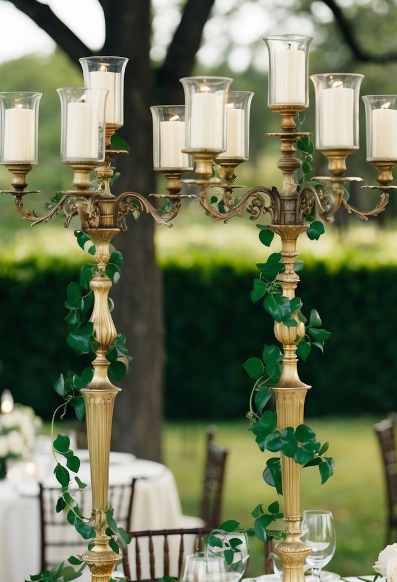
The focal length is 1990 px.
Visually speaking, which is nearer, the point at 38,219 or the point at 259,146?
the point at 38,219

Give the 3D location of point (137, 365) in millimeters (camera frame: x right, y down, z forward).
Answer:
(-424, 522, 13858)

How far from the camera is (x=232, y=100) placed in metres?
5.44

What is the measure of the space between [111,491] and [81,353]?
12.0ft

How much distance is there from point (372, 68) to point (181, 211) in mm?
5145

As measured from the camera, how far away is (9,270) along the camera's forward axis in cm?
2388

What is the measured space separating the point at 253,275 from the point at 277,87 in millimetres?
19996

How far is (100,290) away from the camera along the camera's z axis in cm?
533

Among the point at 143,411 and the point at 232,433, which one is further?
the point at 232,433

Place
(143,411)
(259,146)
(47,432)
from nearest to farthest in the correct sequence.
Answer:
1. (143,411)
2. (47,432)
3. (259,146)

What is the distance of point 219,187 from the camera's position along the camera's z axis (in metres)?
5.27

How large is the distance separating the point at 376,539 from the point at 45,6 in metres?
5.04

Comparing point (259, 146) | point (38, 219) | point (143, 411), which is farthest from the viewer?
point (259, 146)

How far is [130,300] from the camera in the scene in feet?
45.2

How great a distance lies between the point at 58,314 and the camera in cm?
2409

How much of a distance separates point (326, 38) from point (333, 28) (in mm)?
7417

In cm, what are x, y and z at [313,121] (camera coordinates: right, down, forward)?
(149, -220, 2584)

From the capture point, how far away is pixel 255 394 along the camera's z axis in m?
5.66

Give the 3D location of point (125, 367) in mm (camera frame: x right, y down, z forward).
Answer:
(-203, 213, 5511)

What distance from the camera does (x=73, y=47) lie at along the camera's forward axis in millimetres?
12941

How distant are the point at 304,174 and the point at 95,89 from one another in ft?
2.79

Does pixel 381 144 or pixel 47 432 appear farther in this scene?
pixel 47 432

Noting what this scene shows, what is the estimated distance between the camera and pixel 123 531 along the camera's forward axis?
5.43m
